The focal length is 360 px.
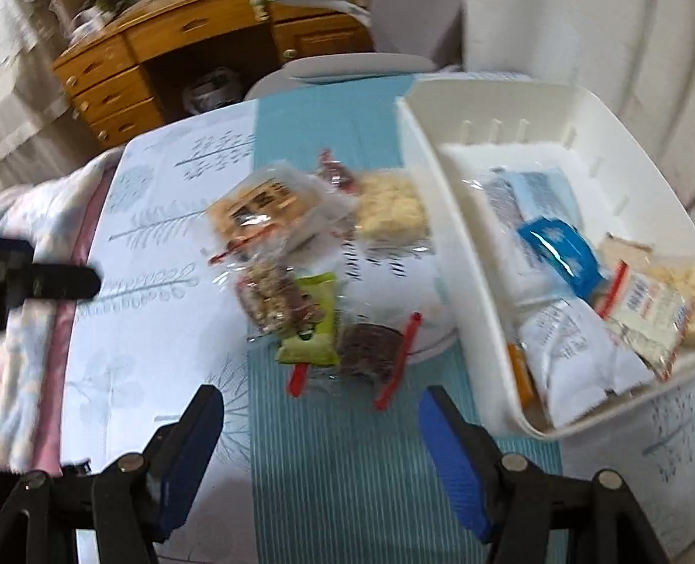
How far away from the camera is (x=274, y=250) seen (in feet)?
0.848

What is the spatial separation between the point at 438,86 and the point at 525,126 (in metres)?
0.124

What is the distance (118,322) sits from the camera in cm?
29.5

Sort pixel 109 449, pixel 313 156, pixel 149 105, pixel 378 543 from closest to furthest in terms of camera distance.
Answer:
1. pixel 378 543
2. pixel 109 449
3. pixel 313 156
4. pixel 149 105

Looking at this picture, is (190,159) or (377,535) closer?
(377,535)

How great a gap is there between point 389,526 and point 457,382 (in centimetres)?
11.6

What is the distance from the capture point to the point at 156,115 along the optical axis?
1125 millimetres

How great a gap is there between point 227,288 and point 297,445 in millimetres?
149

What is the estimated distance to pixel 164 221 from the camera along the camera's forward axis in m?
0.354

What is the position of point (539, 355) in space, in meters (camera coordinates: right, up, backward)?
(0.133, -0.049, -0.219)

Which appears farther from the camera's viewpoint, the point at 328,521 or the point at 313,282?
the point at 313,282

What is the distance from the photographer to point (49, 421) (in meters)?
0.380

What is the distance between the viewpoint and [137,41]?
0.847 meters

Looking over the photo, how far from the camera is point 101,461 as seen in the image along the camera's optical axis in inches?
8.97

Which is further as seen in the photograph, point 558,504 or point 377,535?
point 377,535

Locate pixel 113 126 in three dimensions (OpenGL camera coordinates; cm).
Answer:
(-91.3, 63.4, -110.4)

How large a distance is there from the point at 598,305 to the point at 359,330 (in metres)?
0.200

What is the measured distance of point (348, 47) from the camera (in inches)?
40.89

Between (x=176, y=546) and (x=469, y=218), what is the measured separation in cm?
37.5

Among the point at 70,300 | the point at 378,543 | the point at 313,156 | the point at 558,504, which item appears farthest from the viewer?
the point at 313,156

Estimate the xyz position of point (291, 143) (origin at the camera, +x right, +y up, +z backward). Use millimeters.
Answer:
(-63, 164, -396)

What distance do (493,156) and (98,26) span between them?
148.2 centimetres

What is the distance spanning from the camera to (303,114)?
0.427 meters
